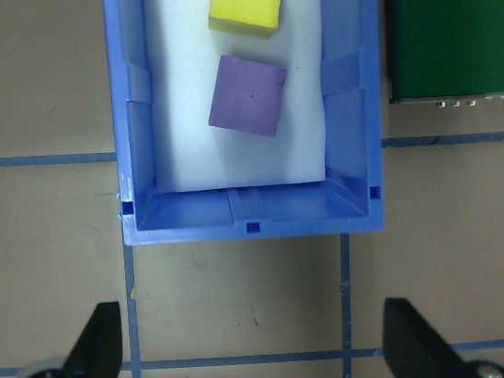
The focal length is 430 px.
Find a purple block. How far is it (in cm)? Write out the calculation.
Location: (248, 86)
Opposite edges: (241, 130), (253, 62)
Span in pixels = √((253 - 241)² + (130 - 62)²) = 69 px
Physical span ≈ 5.9 cm
Depth = focal length × physical span / span in pixels = 430 × 5.9 / 69 = 36.8 cm
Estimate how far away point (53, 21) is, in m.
0.450
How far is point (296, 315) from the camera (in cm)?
48.4
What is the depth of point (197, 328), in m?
0.485
